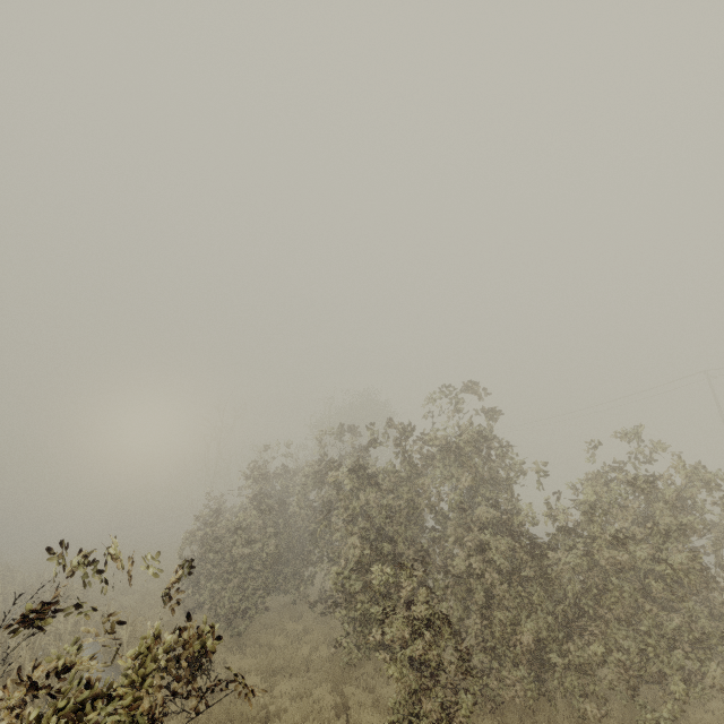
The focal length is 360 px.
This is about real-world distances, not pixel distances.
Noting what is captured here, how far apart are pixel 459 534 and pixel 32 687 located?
8.74m

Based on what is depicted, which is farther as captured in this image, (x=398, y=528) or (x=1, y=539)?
(x=1, y=539)

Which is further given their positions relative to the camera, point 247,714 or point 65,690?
point 247,714

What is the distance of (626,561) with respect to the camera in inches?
293

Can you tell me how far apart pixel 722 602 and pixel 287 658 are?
1061 centimetres

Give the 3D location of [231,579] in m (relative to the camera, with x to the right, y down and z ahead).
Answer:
(-4.43, 7.39, 12.28)

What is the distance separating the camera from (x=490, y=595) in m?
8.27

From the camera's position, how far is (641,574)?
26.0 feet

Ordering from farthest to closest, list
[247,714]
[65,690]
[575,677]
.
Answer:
[247,714] > [575,677] > [65,690]

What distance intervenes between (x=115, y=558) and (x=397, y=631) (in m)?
5.17

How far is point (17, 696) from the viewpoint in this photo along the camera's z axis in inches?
106

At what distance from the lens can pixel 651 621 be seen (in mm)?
6789

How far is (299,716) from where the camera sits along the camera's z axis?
25.7 ft

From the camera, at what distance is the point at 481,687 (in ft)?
25.9

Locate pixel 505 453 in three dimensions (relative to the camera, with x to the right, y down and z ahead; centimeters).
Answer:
(400, 255, 1012)

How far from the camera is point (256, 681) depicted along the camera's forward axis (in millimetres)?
8688

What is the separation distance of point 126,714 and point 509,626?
295 inches

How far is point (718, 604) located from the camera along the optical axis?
7586mm

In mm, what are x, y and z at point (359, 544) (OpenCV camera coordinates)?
(-70, 4507, 8930)

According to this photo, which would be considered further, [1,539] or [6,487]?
[6,487]

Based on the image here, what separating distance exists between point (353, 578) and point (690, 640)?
6.63 metres

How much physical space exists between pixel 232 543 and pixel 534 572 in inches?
423

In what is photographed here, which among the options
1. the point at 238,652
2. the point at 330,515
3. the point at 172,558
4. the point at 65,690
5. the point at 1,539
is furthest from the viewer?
the point at 1,539
